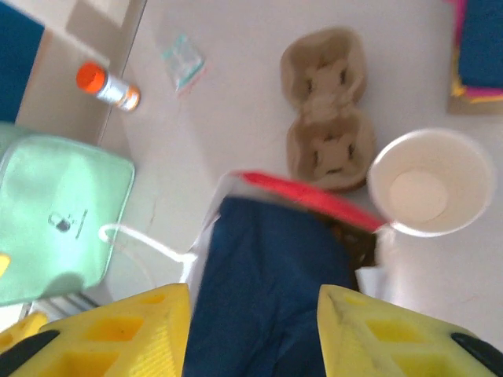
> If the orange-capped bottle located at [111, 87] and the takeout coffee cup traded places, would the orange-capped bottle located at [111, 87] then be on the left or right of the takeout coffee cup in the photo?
Right
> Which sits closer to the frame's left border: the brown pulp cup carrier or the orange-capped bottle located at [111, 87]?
The orange-capped bottle
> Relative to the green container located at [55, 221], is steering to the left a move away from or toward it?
Toward
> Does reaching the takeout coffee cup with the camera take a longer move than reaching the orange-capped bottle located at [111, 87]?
No
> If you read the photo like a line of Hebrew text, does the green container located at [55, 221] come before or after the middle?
After
